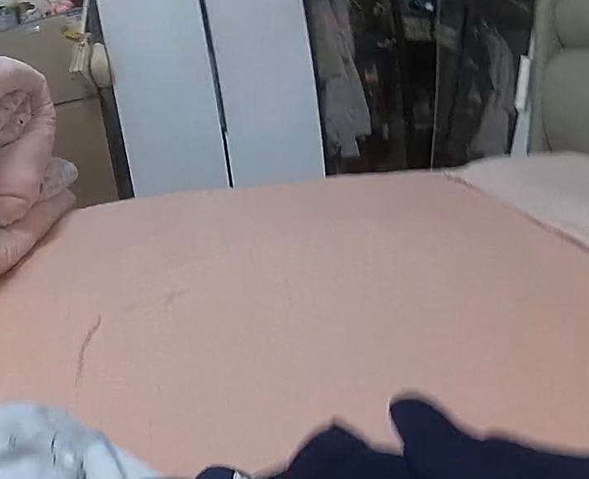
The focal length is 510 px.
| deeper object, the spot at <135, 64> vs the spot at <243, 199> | the spot at <135, 64> |
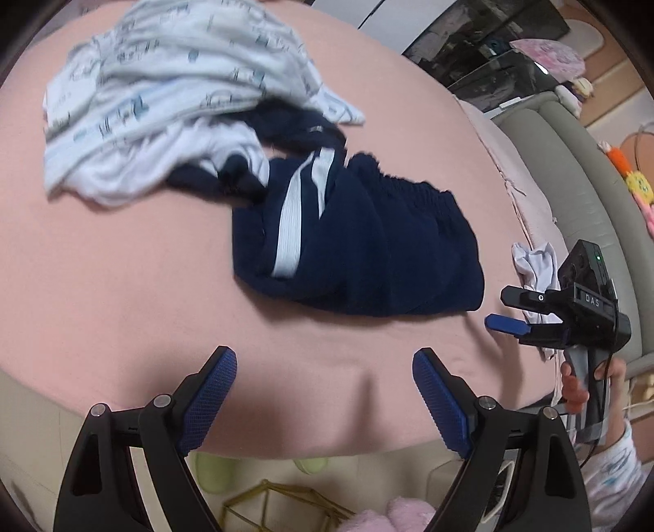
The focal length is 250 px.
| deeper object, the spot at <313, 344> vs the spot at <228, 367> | the spot at <313, 344> |
